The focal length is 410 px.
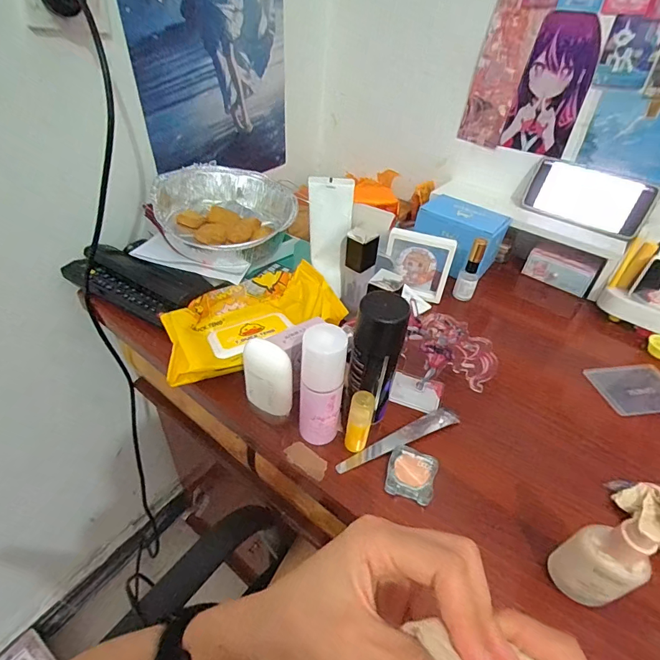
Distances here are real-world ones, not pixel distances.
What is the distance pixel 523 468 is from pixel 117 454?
754 millimetres

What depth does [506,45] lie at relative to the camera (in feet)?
1.952

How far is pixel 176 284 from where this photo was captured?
0.516 metres

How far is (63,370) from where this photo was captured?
0.626 metres

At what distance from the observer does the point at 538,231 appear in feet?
2.074

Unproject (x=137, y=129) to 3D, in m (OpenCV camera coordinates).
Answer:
(-0.256, -0.268, 0.543)

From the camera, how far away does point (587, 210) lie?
62.1 cm

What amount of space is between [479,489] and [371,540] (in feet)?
0.724

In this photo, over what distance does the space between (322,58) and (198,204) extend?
0.390 m

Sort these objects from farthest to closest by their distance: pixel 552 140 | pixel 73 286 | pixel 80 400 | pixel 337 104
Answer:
pixel 337 104
pixel 80 400
pixel 552 140
pixel 73 286

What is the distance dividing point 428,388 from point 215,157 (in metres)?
0.502

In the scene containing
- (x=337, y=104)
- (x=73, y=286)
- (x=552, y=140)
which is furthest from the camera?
(x=337, y=104)

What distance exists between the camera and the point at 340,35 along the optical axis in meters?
0.727

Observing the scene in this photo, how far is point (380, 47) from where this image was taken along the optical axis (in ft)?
2.368

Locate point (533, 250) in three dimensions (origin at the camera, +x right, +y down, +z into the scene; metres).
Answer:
(0.319, -0.125, 0.639)

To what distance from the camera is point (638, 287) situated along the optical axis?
1.939ft

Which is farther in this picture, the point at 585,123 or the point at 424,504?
the point at 585,123

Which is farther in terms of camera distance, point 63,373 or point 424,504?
point 63,373

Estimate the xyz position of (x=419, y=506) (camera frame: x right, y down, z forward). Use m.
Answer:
(0.079, 0.155, 0.359)

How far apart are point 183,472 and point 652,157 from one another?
3.581ft

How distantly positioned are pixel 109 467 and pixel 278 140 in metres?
0.719

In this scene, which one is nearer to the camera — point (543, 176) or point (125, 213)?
point (125, 213)

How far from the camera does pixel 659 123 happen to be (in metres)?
0.541
